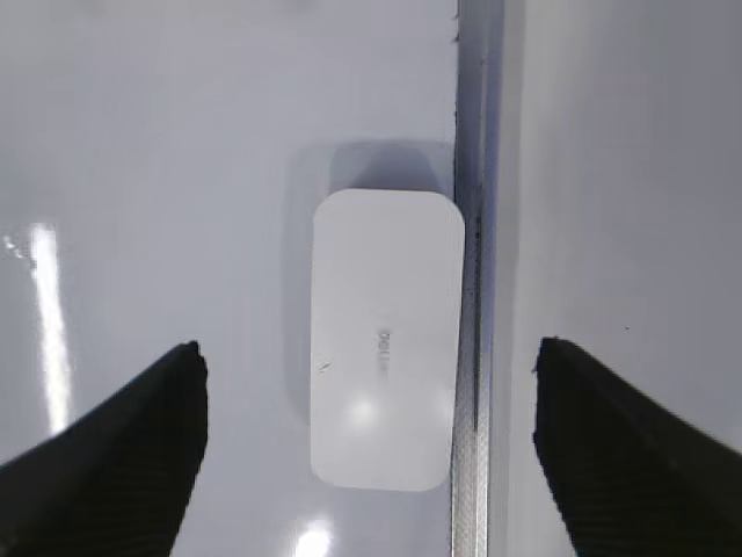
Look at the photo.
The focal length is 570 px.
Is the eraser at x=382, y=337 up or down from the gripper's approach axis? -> down
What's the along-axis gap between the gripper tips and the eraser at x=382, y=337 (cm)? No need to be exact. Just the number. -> 11
